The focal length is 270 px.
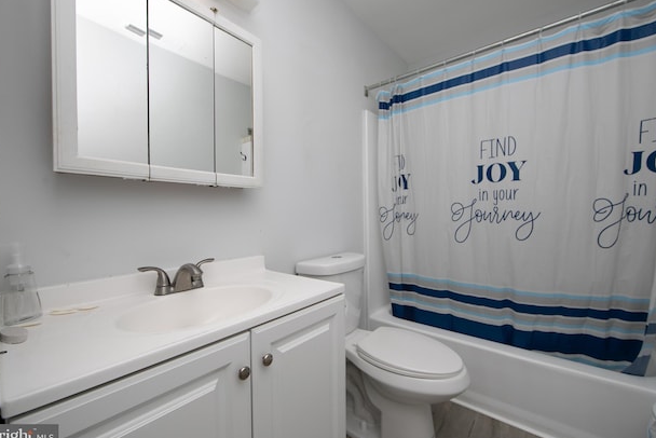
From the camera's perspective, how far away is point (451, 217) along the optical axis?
5.13 ft

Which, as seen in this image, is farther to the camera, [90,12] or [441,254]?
[441,254]

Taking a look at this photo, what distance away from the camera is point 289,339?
0.76 meters

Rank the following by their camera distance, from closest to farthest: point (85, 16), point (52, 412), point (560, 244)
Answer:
point (52, 412) → point (85, 16) → point (560, 244)

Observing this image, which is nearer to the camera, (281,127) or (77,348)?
(77,348)

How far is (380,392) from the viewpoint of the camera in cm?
116

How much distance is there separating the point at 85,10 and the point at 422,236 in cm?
171

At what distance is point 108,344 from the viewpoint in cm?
52

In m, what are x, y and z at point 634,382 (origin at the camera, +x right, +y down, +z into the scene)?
(1.23, 0.65, 1.07)

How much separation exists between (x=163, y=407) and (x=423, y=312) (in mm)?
1502

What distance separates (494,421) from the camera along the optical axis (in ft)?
4.36

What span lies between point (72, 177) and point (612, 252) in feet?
6.58

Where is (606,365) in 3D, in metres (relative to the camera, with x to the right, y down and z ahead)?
(1.25, 0.66, 1.20)

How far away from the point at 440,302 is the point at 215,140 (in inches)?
58.9

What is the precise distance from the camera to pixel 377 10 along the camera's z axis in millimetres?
1703

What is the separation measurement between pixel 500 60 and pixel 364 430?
196 cm

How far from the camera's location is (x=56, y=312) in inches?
27.3

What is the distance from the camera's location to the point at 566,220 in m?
1.25

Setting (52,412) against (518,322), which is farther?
(518,322)

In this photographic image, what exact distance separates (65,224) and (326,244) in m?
1.08

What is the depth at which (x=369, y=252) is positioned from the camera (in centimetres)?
185

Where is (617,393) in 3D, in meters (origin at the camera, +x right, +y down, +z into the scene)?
(1.17, 0.70, 1.08)

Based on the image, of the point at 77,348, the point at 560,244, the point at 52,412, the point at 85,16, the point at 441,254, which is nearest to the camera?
the point at 52,412
